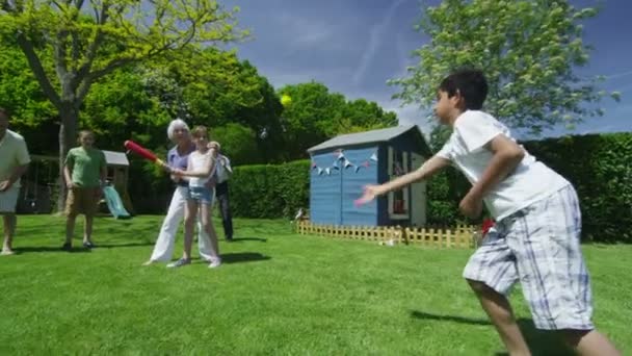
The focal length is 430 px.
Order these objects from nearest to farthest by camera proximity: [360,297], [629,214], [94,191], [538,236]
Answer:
[538,236], [360,297], [94,191], [629,214]

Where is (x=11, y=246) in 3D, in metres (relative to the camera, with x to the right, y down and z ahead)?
(-5.21, 1.17, 7.41)

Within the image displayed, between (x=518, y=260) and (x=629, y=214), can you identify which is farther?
(x=629, y=214)

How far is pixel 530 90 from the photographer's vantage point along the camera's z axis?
15711 mm

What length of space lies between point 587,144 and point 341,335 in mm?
12306

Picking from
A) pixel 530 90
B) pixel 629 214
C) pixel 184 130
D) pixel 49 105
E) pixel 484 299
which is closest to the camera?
pixel 484 299

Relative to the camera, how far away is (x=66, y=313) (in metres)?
3.61

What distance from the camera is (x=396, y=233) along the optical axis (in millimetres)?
11258

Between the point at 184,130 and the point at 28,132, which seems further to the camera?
the point at 28,132

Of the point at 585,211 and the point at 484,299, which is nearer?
the point at 484,299

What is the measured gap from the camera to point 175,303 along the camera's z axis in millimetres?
3953

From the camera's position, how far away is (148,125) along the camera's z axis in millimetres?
26656

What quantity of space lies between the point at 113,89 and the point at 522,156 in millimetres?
26660

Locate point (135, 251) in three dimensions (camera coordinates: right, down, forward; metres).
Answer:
(-3.13, 1.27, 7.50)

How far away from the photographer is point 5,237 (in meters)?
6.75

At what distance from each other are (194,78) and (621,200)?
14.3 metres

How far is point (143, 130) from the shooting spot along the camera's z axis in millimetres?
27297

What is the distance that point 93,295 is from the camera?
13.8 ft

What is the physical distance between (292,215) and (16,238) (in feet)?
39.0

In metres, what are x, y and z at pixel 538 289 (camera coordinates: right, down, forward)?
(1.14, 0.57, 2.20)

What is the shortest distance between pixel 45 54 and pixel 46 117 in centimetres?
639

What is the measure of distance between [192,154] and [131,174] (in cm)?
2062

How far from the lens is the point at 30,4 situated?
13.5 metres
